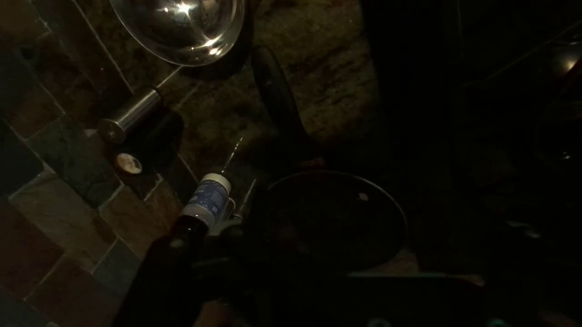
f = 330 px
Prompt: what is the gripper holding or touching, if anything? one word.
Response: unclear

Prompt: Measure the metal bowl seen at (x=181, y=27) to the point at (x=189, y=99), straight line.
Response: 115 millimetres

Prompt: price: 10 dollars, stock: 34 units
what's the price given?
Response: the price given is 10 dollars.

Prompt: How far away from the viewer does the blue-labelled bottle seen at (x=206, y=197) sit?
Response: 444 millimetres from the camera.

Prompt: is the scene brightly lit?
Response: no, it's quite dark

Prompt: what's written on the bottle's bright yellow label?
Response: the label isn't yellow, it's blue and white, and the writing is too small to read.

